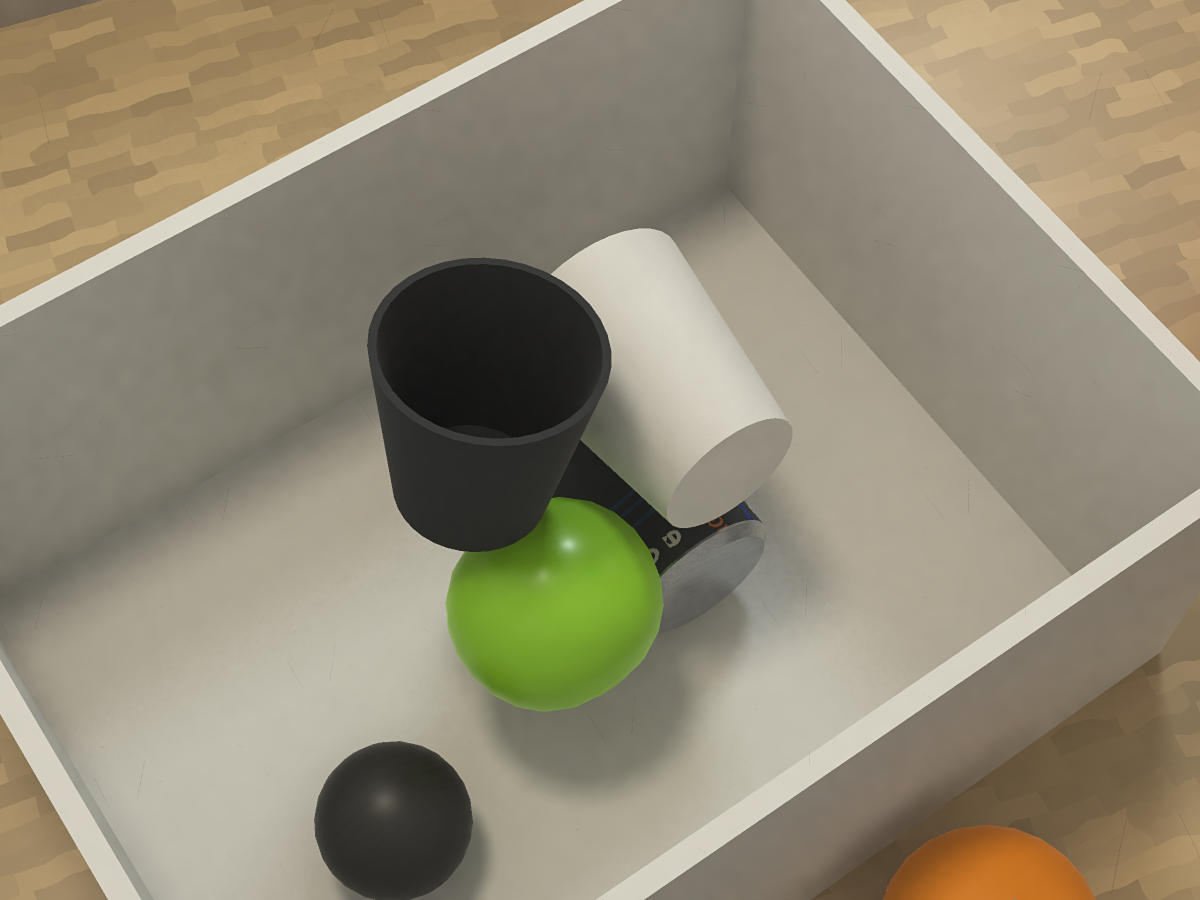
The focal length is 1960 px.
**Question:** Which one is farther, camera-wise: point <390, 340> or point <861, 0>? Format: JSON
**Answer:** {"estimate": "point <861, 0>"}

**Question:** Which one is farther, camera-wise: the cup located at <674, 383> or point <399, 572>? Format: JSON
**Answer:** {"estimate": "point <399, 572>"}

**Question:** Which one is farther, camera-wise: the ball located at <393, 821> or point <805, 431>? Format: JSON
**Answer:** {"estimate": "point <805, 431>"}

**Question:** Measure how far the ball located at <393, 821> and the cup located at <674, 383> are from each other. Use mm. Format: JSON
**Answer:** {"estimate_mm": 188}

**Question:** How far into the scene is point <203, 785>, counting from the camera? Use mm. Format: JSON
**Answer:** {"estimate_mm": 775}

**Question:** Tell me how far into the scene point <1016, 599> sits, measured from the camera. Use mm. Format: JSON
**Answer:** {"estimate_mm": 818}

**Question:** the camera and point <402, 535> more than 1200 mm apart? Format: JSON
**Answer:** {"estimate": false}

**Question:** Estimate the distance that separates point <1016, 599> and point <399, 572>. Use mm. Format: JSON
**Answer:** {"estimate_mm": 258}

